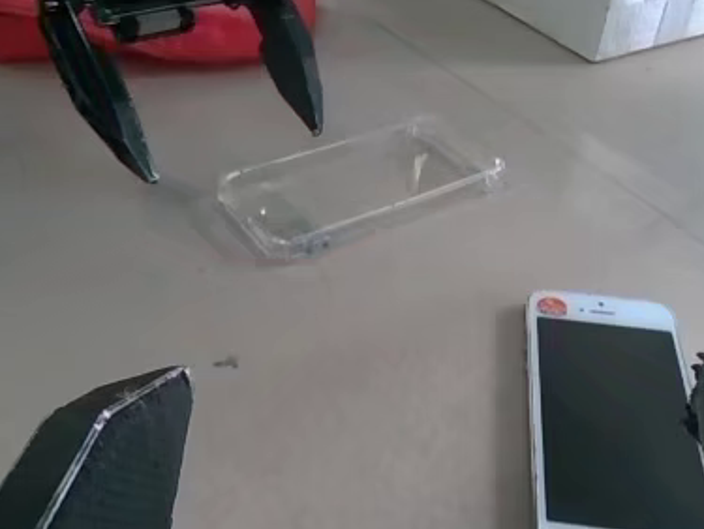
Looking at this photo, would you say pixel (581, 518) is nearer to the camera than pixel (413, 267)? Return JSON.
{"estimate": true}
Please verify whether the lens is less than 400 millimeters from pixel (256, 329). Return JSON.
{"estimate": true}
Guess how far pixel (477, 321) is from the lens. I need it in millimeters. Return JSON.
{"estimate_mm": 274}
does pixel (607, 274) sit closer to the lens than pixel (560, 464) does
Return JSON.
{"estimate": false}
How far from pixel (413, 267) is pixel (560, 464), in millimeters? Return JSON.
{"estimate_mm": 107}
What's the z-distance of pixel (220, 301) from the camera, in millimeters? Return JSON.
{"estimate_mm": 280}
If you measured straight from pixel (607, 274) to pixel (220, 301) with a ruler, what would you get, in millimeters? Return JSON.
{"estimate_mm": 153}
